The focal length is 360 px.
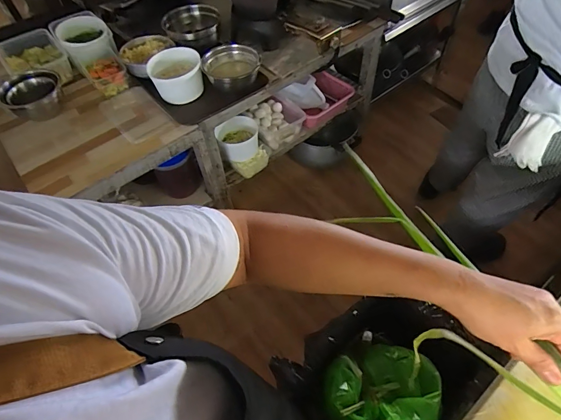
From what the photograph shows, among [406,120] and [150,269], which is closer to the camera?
[150,269]

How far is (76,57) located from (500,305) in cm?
143.5

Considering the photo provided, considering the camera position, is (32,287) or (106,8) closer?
(32,287)

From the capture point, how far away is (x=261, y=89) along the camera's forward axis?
1.231 m

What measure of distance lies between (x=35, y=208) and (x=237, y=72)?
1.167 meters

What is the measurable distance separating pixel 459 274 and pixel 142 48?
129.4cm

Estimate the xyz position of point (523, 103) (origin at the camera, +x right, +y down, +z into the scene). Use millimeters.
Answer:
(566, -249, 843)

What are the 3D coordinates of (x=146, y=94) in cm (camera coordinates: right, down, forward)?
(-45.1, -39.1, 122.5)

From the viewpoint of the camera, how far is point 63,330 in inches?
7.53

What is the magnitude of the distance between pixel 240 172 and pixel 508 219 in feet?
3.098

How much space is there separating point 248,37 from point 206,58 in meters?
0.241

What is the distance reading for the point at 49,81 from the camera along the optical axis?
117.5cm

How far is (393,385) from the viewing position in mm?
827

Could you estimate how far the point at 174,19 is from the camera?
1.328 meters

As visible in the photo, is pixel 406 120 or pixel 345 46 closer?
pixel 345 46

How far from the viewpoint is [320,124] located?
63.37 inches

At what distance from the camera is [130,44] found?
4.139ft

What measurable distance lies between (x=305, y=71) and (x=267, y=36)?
0.194m

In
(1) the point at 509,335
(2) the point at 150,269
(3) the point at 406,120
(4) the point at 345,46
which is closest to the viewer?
(2) the point at 150,269

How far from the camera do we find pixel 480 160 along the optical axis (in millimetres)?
1292

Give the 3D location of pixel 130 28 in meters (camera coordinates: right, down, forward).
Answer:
(-0.687, -0.831, 1.664)

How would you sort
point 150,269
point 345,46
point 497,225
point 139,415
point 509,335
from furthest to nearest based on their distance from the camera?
point 345,46
point 497,225
point 509,335
point 150,269
point 139,415

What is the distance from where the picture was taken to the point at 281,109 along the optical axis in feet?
5.253
